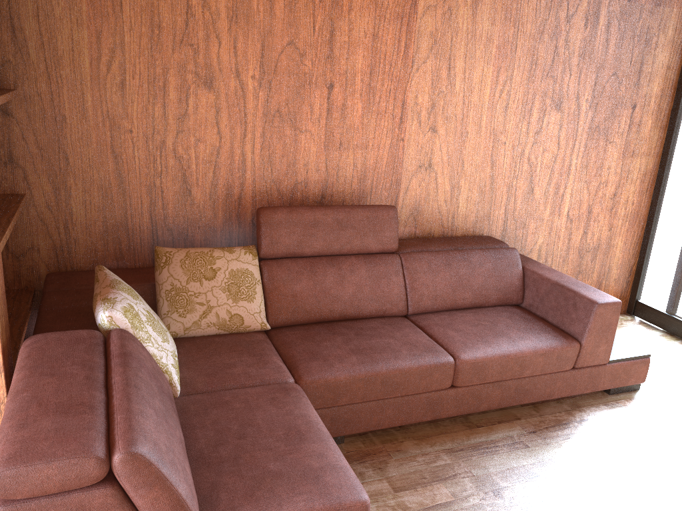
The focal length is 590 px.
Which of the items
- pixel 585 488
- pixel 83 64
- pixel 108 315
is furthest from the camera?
pixel 83 64

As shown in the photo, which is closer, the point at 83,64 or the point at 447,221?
the point at 83,64

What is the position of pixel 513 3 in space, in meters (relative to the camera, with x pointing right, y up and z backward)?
(0.76, 1.19, -2.76)

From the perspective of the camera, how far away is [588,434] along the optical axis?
2.35 meters

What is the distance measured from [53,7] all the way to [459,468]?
2.17 meters

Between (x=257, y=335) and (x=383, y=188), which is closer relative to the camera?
(x=257, y=335)

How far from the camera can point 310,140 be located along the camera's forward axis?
2.59 m

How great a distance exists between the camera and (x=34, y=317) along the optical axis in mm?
2369

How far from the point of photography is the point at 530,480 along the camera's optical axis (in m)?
2.05

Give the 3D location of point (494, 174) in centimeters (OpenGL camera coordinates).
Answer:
(73, 43, -301)

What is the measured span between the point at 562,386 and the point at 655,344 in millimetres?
1082

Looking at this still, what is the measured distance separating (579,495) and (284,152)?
1740 mm

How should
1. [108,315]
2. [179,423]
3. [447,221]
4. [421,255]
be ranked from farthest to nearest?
1. [447,221]
2. [421,255]
3. [108,315]
4. [179,423]

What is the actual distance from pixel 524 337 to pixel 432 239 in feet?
2.24

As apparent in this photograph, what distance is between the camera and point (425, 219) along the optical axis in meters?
2.93

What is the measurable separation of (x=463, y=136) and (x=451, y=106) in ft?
0.53

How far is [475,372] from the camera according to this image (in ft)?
7.49

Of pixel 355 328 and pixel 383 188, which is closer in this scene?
pixel 355 328

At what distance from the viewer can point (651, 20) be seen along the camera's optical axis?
122 inches

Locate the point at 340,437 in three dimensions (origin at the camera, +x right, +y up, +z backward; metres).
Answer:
(-0.04, -0.65, -2.16)

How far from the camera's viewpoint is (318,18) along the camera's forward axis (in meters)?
2.44

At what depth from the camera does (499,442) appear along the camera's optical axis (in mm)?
2254

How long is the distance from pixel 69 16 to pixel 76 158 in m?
0.51
